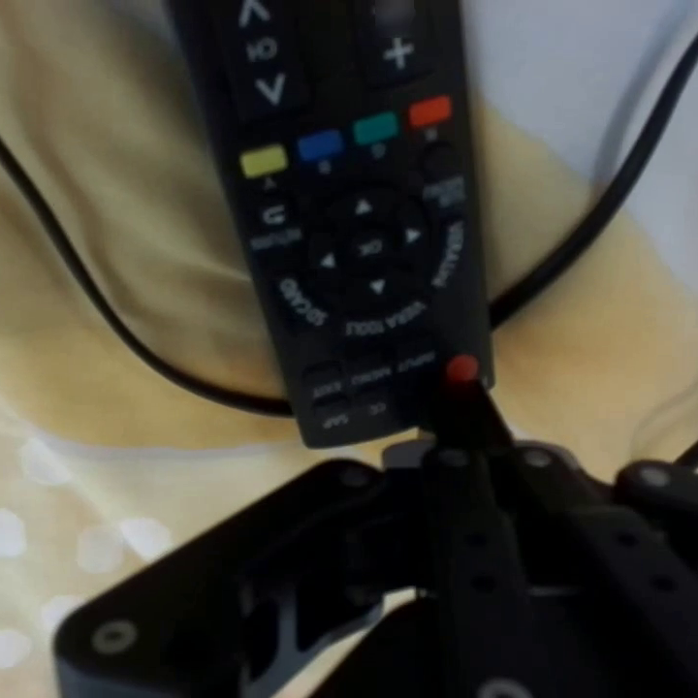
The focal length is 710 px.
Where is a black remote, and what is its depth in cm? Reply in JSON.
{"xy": [330, 76], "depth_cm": 12.2}
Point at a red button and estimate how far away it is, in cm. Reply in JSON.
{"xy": [428, 112], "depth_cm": 12.8}
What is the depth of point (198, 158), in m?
0.141
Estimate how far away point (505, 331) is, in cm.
17.0
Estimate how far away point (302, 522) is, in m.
0.107
